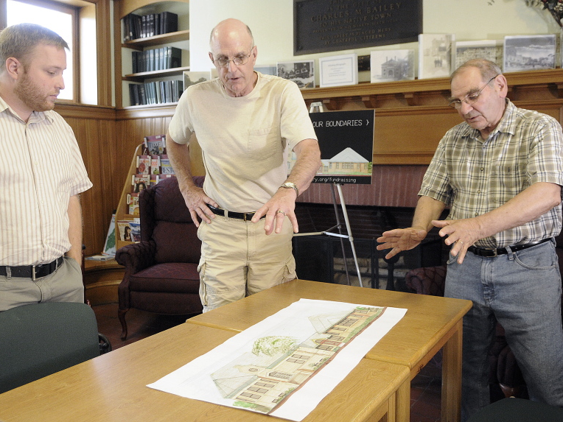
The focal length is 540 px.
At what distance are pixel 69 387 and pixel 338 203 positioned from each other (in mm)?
3245

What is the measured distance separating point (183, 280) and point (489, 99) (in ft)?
7.79

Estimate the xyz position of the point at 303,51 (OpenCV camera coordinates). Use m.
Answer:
(0.17, -1.23, 4.17)

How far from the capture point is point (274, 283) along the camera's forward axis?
6.72 feet

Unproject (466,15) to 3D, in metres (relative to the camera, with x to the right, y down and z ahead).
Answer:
(1.19, -1.27, 3.58)

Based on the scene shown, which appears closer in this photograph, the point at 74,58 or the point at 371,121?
the point at 371,121

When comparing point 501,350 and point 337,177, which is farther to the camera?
point 337,177

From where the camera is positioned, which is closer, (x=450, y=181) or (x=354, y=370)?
(x=354, y=370)

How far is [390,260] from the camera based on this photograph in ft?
12.4

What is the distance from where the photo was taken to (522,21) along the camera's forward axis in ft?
11.3

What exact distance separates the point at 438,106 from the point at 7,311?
3001 mm

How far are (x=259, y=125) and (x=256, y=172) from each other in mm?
173

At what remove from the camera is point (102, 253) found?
5381mm

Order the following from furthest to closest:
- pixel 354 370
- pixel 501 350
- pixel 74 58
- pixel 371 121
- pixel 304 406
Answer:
1. pixel 74 58
2. pixel 371 121
3. pixel 501 350
4. pixel 354 370
5. pixel 304 406

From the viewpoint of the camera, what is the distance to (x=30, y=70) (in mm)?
1659

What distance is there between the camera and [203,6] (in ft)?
15.5

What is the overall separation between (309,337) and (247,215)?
0.71 m

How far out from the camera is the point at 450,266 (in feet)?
7.18

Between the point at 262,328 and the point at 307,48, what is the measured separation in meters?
3.13

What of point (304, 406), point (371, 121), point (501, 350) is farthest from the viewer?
point (371, 121)

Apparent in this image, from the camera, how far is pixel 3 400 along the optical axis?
102 centimetres

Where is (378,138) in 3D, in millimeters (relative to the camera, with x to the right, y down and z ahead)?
(687, -519, 3904)

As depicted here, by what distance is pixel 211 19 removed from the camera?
466cm
